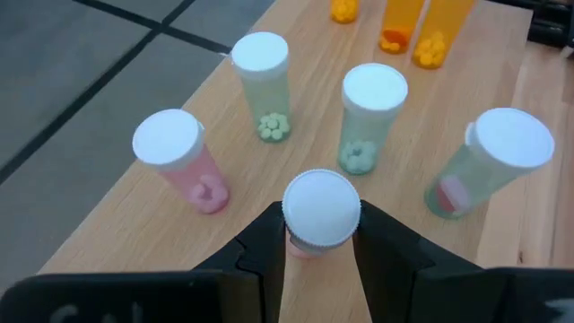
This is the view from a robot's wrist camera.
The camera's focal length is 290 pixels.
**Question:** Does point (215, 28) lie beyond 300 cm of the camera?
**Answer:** No.

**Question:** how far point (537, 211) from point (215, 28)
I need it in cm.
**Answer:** Straight line: 176.6 cm.

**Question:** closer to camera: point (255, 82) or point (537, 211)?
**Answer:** The closer one is point (255, 82).

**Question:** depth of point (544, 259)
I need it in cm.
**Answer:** 27.4 cm from the camera.

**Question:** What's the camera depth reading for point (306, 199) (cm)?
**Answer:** Around 9.4 cm.

